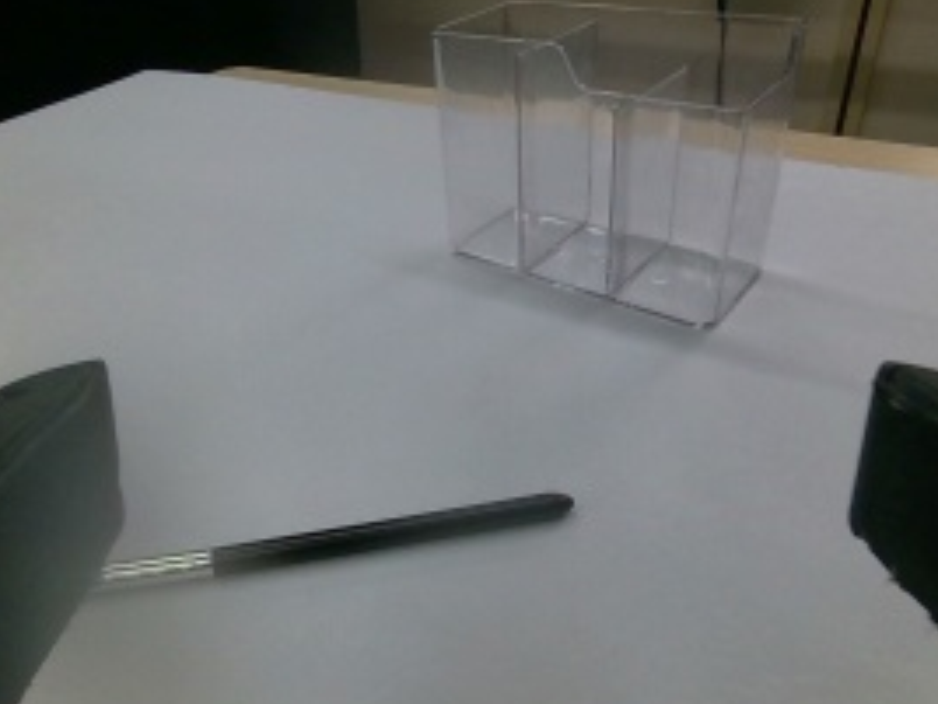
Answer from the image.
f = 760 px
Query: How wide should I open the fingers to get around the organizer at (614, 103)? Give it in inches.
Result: approx. 5.1 inches
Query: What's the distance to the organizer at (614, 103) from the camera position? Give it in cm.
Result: approx. 26.4 centimeters
